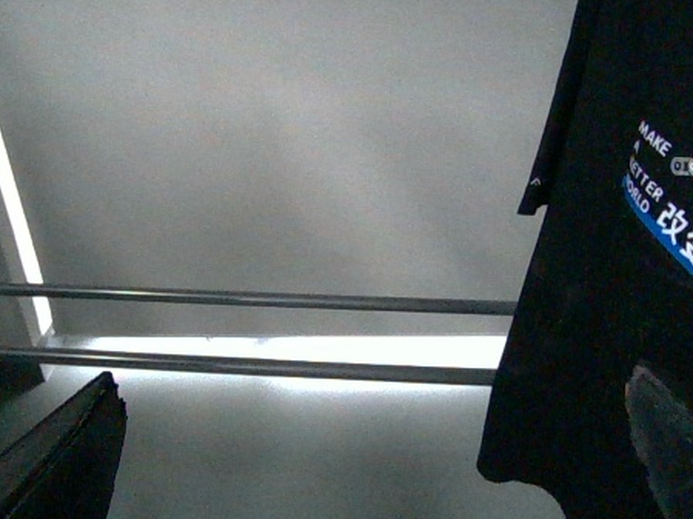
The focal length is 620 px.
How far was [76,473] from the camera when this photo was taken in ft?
0.266

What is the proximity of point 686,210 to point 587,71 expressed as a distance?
0.527 feet

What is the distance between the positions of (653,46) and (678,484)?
52.6 centimetres

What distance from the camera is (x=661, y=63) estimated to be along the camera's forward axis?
20.38 inches

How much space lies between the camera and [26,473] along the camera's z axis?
0.239 ft

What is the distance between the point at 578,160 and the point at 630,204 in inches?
2.77

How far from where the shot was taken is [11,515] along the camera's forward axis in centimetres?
6.8

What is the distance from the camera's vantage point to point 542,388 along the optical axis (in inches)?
31.84

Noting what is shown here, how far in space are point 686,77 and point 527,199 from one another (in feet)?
0.699

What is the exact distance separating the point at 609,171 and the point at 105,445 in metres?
0.607

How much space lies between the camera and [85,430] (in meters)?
0.084

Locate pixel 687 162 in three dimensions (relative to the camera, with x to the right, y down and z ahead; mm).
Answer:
(276, -79, 510)

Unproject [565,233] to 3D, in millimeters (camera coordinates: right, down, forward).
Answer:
(237, -29, 678)

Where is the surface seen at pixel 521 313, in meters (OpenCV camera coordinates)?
(0.216, 0.067, 0.779)

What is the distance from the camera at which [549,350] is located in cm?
76.4

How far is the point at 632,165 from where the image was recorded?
1.899ft

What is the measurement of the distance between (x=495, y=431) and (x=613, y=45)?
566 millimetres

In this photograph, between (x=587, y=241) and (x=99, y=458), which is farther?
(x=587, y=241)

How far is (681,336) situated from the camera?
0.547 meters
